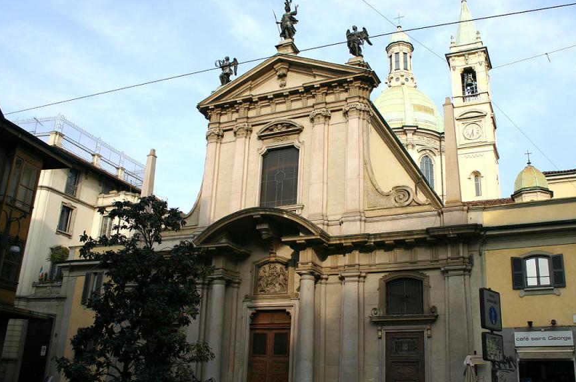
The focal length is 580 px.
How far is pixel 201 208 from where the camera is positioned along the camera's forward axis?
80.1ft

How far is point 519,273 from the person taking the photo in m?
18.3

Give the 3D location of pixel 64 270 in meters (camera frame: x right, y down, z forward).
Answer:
(-10.41, 3.70, 27.51)

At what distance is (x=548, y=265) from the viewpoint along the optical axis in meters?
18.2

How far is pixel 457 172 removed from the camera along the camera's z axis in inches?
788

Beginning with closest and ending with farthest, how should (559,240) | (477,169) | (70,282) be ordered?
(559,240) → (70,282) → (477,169)

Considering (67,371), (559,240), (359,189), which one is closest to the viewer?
(67,371)

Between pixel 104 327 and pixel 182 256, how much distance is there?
229cm

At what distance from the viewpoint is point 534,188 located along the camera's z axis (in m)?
28.3

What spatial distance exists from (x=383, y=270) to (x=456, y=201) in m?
3.43

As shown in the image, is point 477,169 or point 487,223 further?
point 477,169

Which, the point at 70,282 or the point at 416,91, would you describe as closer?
the point at 70,282

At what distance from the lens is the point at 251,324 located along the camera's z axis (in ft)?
71.7

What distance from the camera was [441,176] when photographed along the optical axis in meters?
48.8

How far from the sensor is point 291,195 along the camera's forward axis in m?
23.2

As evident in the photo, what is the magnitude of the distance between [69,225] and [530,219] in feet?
98.8

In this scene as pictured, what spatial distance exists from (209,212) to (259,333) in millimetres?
5529

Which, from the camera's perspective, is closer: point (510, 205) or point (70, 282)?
point (510, 205)

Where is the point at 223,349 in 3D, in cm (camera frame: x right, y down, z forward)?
(-239, 584, 2155)

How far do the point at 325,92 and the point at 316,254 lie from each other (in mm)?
6815

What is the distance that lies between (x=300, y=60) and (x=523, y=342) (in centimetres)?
1380

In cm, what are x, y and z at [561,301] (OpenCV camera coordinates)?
(838, 340, 1763)

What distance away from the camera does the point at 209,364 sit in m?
20.7
